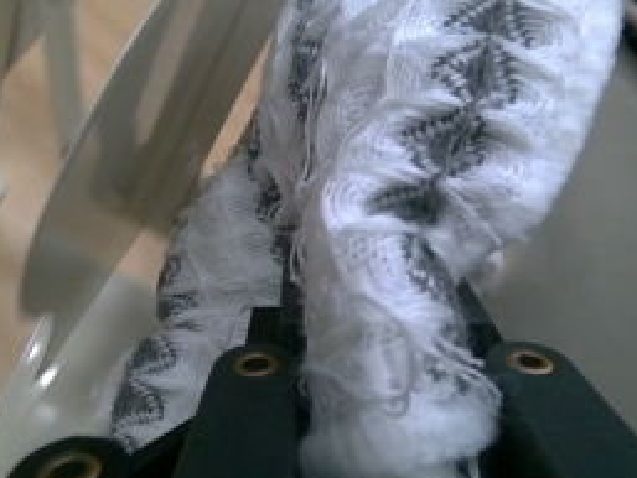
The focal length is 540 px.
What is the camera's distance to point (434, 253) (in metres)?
0.078

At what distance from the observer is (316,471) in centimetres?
6.4

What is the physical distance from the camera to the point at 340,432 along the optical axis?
6.4 centimetres

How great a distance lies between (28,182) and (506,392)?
21.9cm

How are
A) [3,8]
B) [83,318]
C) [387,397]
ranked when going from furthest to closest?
[83,318] > [3,8] > [387,397]

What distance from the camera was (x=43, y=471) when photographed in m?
0.058

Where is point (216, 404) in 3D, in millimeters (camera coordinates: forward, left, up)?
(65, 12, -20)

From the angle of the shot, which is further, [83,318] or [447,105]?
[83,318]

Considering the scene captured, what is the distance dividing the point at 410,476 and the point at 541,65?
63 millimetres

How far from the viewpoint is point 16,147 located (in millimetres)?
232

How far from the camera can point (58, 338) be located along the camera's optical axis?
0.606 ft

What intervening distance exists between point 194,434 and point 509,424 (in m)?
0.037

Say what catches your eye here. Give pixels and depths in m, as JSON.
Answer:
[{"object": "white-and-grey cloth", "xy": [425, 189], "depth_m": 0.079}]

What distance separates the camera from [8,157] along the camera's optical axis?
227 mm

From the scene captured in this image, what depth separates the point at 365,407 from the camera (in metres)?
0.065

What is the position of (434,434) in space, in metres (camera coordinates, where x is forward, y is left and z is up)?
(0.063, -0.014, -0.023)

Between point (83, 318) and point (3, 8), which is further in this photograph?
point (83, 318)

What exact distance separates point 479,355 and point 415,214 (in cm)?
2.2
